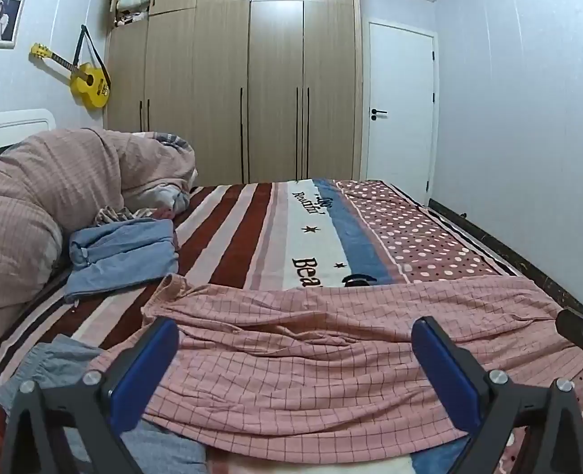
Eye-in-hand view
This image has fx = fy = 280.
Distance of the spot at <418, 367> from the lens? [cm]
Around 27.7 centimetres

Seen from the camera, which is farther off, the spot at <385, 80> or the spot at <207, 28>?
The spot at <385, 80>

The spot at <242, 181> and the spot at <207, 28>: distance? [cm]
Around 129.5 centimetres

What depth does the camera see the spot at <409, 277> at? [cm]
Around 52.2 centimetres

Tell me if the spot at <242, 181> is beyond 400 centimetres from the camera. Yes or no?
No

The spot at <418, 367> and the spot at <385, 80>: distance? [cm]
Around 278.1 centimetres

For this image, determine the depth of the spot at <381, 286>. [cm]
Around 47.1 centimetres

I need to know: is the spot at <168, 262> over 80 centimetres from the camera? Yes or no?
No

